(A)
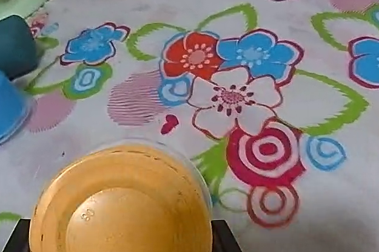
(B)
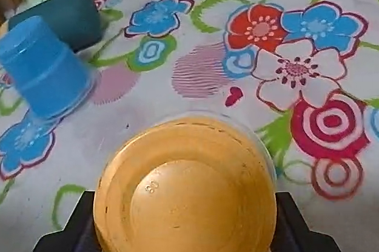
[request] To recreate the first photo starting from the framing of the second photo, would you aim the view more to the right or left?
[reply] right
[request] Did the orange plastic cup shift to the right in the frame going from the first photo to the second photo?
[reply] yes
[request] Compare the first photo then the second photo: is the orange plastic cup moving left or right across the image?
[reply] right
